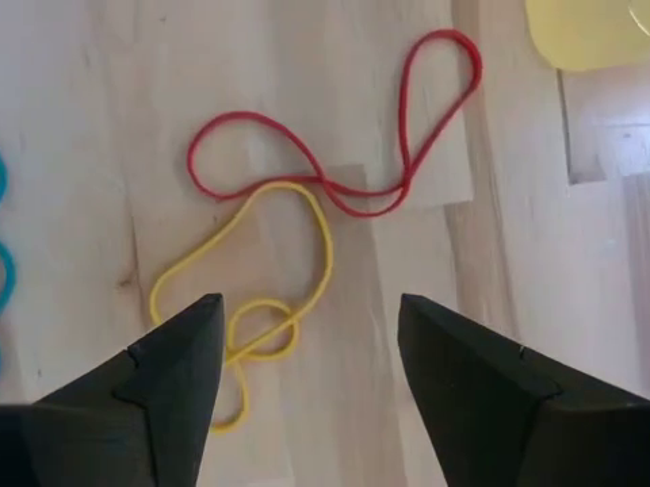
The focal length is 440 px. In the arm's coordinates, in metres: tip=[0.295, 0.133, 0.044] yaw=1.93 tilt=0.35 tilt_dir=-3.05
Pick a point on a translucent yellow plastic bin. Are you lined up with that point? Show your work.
Translucent yellow plastic bin: pixel (595, 34)
Going straight down, the gripper lands at: (293, 289)
Offset right in the image ≈ 0.102 m
Offset up in the image ≈ 0.090 m
Image right, in the arm's axes = (cos(yaw), sin(yaw)) = (cos(1.93), sin(1.93)) = (-0.352, 0.936)
Image up, in the arm's axes = (-sin(yaw), cos(yaw)) = (-0.936, -0.352)
Move = offset right × image right + offset up × image up = 0.102 × (-0.352, 0.936) + 0.090 × (-0.936, -0.352) = (-0.120, 0.064) m
Goal = tip + move = (0.295, 0.133) + (-0.120, 0.064) = (0.175, 0.197) m
Length of the move = √((-0.120)² + 0.064²) = 0.136 m
Lined up (within 0.02 m)? 0.136 ≥ 0.02, so no
